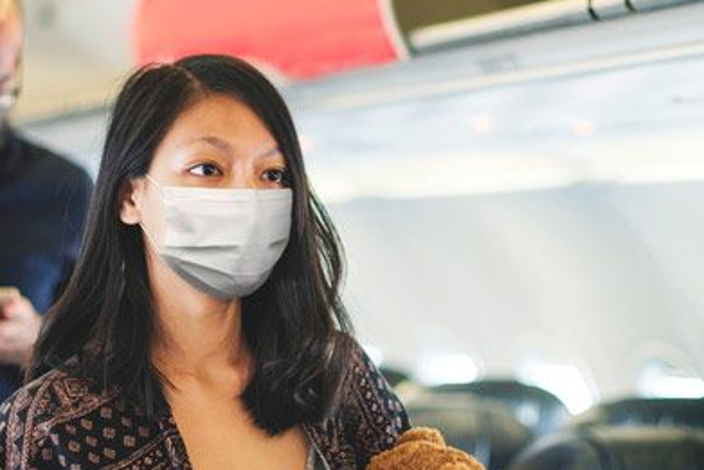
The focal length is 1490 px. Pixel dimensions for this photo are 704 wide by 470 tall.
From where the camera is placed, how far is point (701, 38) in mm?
3692

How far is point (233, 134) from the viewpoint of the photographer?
6.46 ft

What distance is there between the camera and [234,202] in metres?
1.95

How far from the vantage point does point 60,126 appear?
6.83 m

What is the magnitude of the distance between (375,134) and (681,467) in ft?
6.36

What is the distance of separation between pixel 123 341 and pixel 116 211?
0.19 metres

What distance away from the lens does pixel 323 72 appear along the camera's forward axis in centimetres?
465

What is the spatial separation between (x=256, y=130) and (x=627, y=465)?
8.77 feet

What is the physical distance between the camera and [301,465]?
200cm

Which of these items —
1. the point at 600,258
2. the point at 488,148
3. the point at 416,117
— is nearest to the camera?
the point at 416,117

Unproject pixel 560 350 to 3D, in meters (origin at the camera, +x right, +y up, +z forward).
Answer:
(1.19, -0.66, 8.64)

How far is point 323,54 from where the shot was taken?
4533 millimetres

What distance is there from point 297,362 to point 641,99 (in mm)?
2897

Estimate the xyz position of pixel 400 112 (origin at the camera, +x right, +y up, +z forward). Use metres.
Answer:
(0.16, 0.41, 5.09)

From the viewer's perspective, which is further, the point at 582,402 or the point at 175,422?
the point at 582,402

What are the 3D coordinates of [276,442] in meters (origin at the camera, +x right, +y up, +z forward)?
(-0.10, -0.28, 2.02)

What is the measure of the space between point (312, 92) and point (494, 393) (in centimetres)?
265

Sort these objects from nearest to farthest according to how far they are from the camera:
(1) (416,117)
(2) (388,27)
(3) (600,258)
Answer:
(2) (388,27)
(1) (416,117)
(3) (600,258)

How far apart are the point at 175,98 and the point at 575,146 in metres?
4.34

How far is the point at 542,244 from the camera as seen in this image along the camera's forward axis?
8.28 m

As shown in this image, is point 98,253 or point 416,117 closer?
point 98,253

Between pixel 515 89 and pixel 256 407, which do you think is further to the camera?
pixel 515 89

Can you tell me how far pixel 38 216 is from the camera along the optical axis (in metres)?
3.02
